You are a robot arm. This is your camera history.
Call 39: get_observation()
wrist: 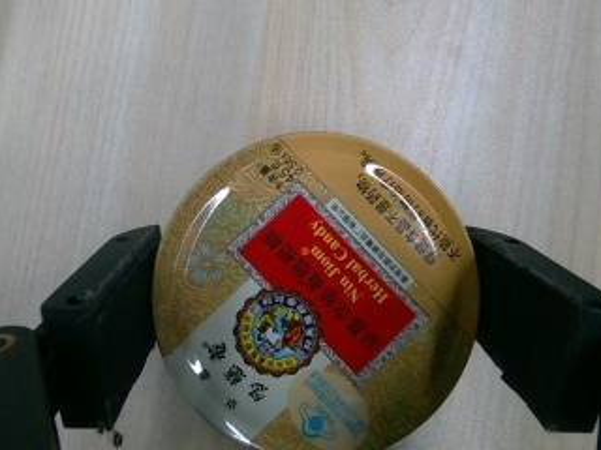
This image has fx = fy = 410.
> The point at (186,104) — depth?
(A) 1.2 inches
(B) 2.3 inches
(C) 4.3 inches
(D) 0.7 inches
C
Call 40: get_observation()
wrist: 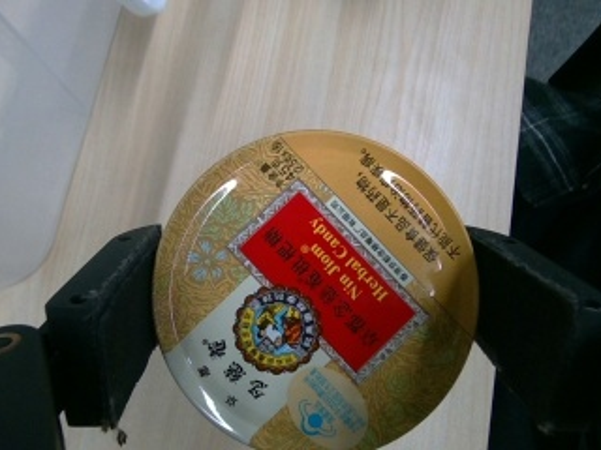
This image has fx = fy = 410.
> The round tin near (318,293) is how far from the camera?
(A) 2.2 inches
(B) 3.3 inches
B
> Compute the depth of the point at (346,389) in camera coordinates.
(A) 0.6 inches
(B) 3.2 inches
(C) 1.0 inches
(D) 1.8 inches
B
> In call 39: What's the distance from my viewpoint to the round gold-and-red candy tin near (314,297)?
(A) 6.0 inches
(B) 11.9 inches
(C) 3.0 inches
C
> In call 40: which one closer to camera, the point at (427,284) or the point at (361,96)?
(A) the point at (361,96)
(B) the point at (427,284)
B
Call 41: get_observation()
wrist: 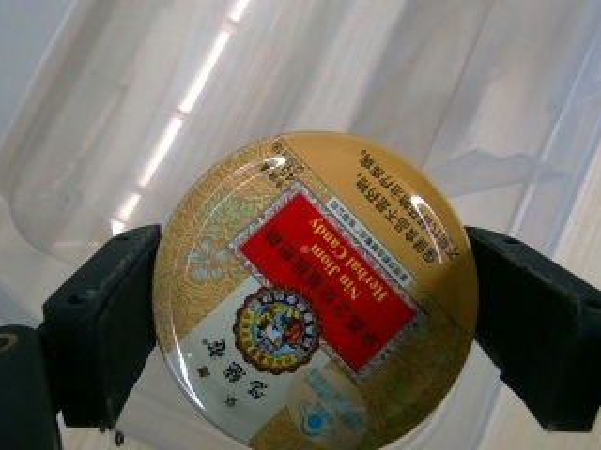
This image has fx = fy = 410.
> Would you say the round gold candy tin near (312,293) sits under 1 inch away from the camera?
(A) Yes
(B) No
B
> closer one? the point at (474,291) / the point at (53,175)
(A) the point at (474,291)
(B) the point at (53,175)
A
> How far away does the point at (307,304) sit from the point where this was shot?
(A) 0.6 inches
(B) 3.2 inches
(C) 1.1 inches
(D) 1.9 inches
B
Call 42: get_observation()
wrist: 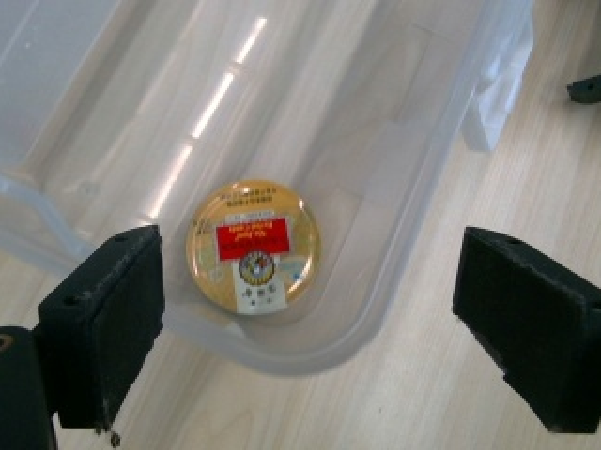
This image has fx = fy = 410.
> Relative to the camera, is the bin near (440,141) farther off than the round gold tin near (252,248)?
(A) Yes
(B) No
A
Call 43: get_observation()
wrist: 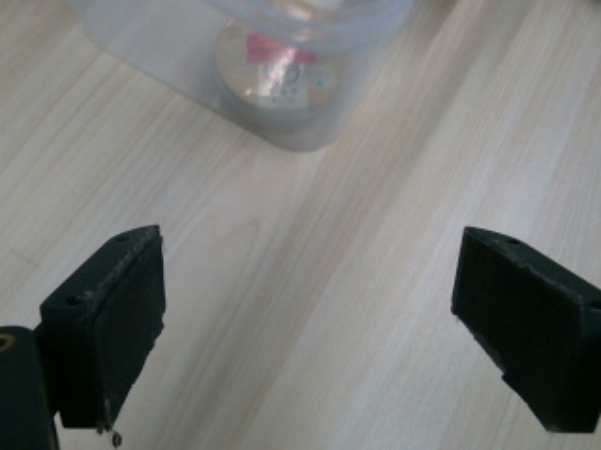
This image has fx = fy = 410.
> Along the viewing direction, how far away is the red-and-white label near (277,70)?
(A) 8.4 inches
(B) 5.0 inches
A
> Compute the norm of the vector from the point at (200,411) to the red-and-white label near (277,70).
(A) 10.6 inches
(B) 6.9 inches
B
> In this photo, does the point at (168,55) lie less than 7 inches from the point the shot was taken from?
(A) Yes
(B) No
B
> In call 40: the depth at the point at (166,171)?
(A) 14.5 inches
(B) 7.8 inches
B
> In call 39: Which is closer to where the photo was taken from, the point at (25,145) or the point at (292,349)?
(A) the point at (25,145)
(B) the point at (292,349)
B
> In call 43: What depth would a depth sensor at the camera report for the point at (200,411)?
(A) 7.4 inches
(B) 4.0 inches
A
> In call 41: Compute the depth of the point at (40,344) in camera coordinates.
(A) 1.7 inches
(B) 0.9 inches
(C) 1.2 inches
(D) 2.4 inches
D
